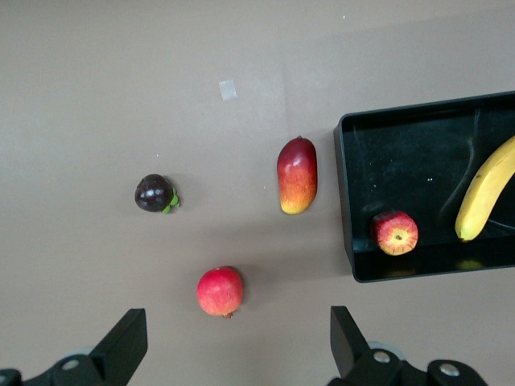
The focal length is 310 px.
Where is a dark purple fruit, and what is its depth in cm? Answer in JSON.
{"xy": [156, 195], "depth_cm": 49.3}
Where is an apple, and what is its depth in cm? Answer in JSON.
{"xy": [394, 231], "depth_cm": 46.9}
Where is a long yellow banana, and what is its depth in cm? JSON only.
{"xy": [496, 172], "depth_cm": 47.5}
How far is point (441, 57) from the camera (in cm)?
48.8
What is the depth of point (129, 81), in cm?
51.7
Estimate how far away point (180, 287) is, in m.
0.572
